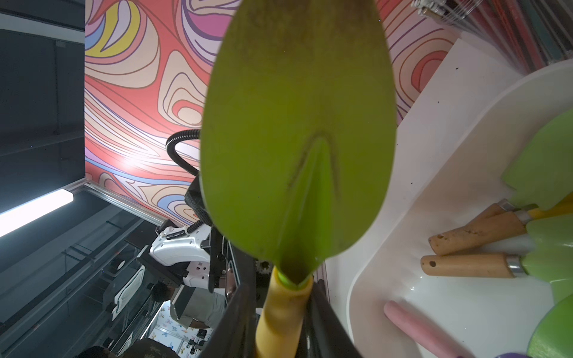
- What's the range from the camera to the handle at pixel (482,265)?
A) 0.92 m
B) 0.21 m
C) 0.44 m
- B
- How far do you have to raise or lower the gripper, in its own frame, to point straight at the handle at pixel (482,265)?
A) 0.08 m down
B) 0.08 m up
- A
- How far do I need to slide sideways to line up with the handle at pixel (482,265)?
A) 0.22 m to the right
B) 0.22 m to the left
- A
